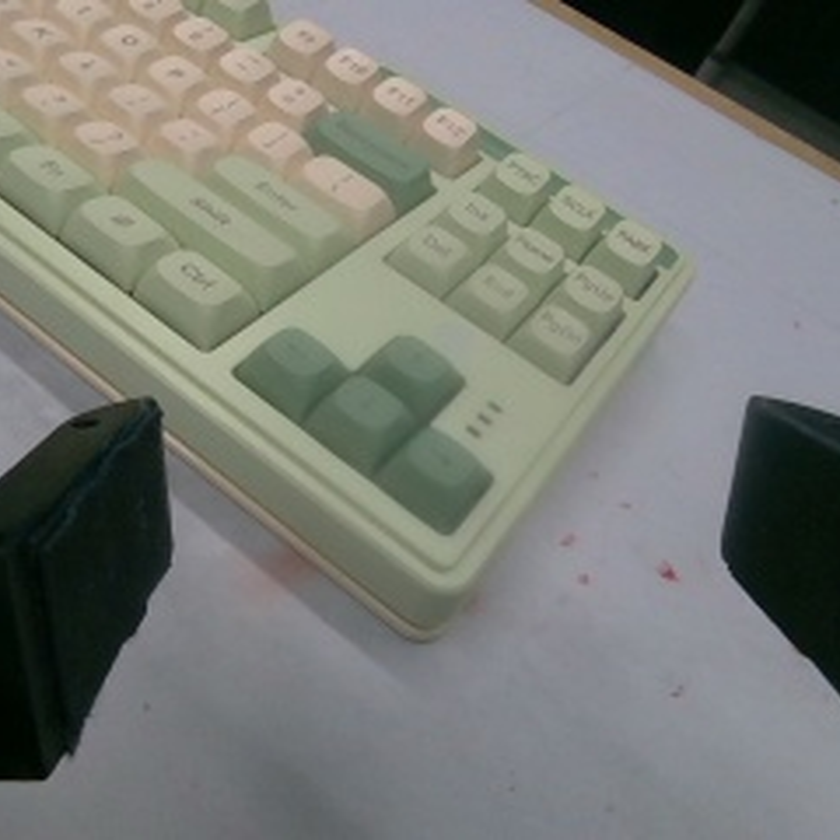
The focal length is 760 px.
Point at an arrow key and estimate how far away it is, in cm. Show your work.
Position in the image: (362, 411)
Edges: (332, 392), (391, 451)
Apparent span = √((391 − 332)² + (451 − 392)²) = 83 px
Actual span ≈ 1.7 cm
Depth = focal length × actual span ÷ apparent span = 760 × 1.7 ÷ 83 = 15.6 cm
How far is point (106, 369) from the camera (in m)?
0.168
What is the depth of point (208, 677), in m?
0.143
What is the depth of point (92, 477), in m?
0.078
